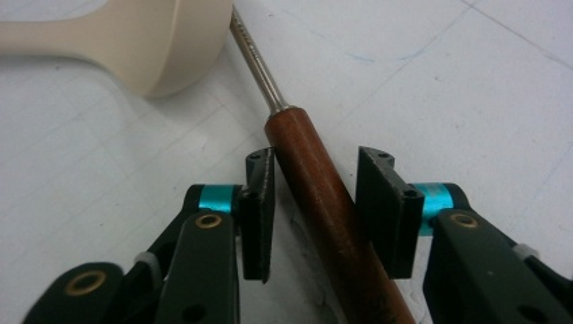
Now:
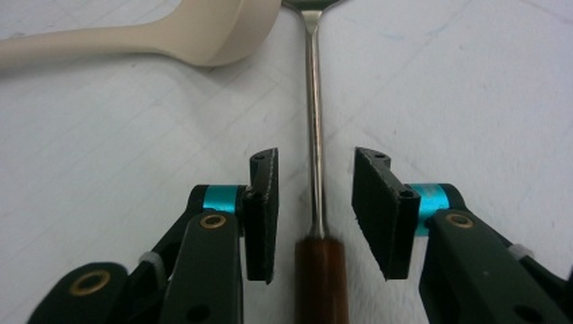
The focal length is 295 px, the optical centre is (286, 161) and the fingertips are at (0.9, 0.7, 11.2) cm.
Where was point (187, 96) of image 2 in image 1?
[120, 110]
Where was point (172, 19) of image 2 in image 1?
[98, 18]
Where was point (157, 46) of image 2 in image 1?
[83, 53]
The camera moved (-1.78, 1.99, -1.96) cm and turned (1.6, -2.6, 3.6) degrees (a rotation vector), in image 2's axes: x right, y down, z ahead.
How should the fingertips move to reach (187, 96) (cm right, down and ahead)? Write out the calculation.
Match in image 1: (120, 110)
Lens distortion: small
With the camera's turn undone = (120, 110) rotated by (-1.6, 2.6, -3.6) degrees = (135, 129)
Parallax in x = 135 - 187 = -52 px
Pixels from centre = 135 - 286 = -151 px
Depth = (focal length · move right - pixels from centre · move ahead) / parallax = (295 · (-1.78) - (-151) · (-1.96)) / (-52) = (-525.1 - 295.96) / (-52) = -821.06 / (-52) = 15.8 cm
Right of the camera = (x - centre x) · depth / focal length = (187 - 286) · 15.8 / 295 = -5.3 cm
Down from the camera = (y - centre y) · depth / focal length = (96 - 161) · 15.8 / 295 = -3.5 cm
Offset = (right, down, depth) - fingertips = (-5.3, -3.5, 15.8) - (0.9, 0.7, 11.2) = (-6.2, -4.2, 4.6) cm
Between the fingers? no
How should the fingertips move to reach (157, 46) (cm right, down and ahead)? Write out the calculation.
Match in image 1: (83, 53)
Lens distortion: small
With the camera's turn undone = (83, 53) rotated by (-1.6, 2.6, -3.6) degrees = (98, 77)
Parallax in x = 98 - 157 = -59 px
Pixels from centre = 98 - 286 = -188 px
Depth = (focal length · move right - pixels from centre · move ahead) / parallax = (295 · (-1.78) - (-188) · (-1.96)) / (-59) = (-525.1 - 368.48) / (-59) = -893.58 / (-59) = 15.1 cm
Right of the camera = (x - centre x) · depth / focal length = (157 - 286) · 15.1 / 295 = -6.6 cm
Down from the camera = (y - centre y) · depth / focal length = (46 - 161) · 15.1 / 295 = -5.9 cm
Offset = (right, down, depth) - fingertips = (-6.6, -5.9, 15.1) - (0.9, 0.7, 11.2) = (-7.5, -6.6, 3.9) cm
Between the fingers? no
